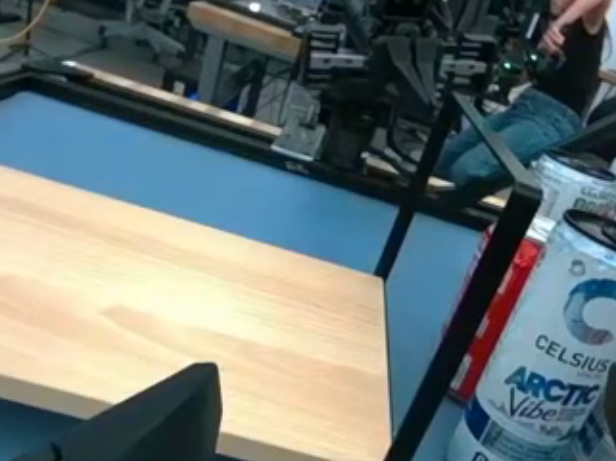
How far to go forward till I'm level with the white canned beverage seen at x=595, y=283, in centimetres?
16.7 cm
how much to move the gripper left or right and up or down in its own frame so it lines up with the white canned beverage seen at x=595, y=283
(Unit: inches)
right: 3.8 in; down: 1.6 in
